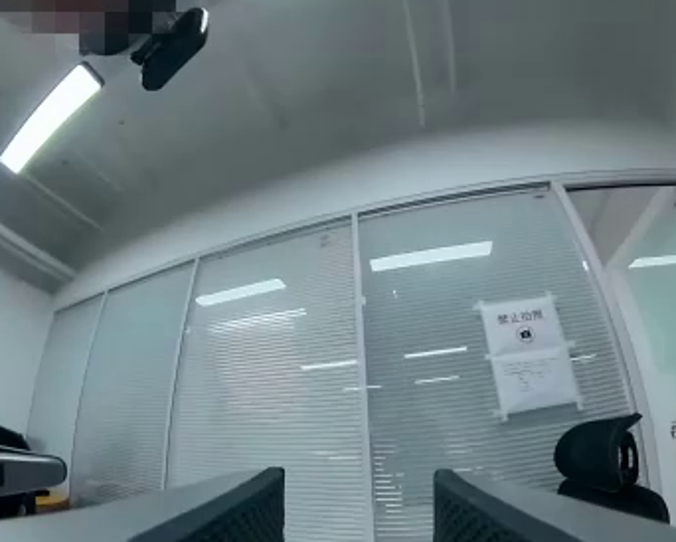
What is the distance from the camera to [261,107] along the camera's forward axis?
7.830 feet

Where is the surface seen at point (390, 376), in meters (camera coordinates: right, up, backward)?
(0.213, -0.424, -1.146)

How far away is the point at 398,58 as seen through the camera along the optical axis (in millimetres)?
2047

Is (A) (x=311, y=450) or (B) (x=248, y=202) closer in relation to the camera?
(A) (x=311, y=450)

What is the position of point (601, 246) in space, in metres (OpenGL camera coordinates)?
(1.248, 0.172, -1.162)

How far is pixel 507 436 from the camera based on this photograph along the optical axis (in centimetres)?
88.1

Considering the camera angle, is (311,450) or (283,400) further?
(283,400)

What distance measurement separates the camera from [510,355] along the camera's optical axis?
1.028 m

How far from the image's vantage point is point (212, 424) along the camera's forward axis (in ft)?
4.228

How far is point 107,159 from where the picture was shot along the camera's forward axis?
8.565 ft

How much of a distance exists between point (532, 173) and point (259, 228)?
5.306 ft

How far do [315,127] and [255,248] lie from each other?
3.738 feet

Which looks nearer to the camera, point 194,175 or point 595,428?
point 595,428

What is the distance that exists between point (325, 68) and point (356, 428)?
7.935 feet

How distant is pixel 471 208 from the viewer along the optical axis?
146.6 centimetres

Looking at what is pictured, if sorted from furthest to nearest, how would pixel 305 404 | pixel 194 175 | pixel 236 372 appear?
1. pixel 194 175
2. pixel 236 372
3. pixel 305 404

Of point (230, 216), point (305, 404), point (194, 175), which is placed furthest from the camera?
point (194, 175)

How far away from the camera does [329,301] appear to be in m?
1.437

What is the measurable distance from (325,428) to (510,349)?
0.822 metres

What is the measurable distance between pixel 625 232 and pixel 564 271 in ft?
1.590

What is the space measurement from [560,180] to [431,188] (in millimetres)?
701

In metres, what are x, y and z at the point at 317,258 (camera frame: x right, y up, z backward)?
(-0.110, 0.070, -1.610)

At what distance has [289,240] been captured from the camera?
5.752 feet
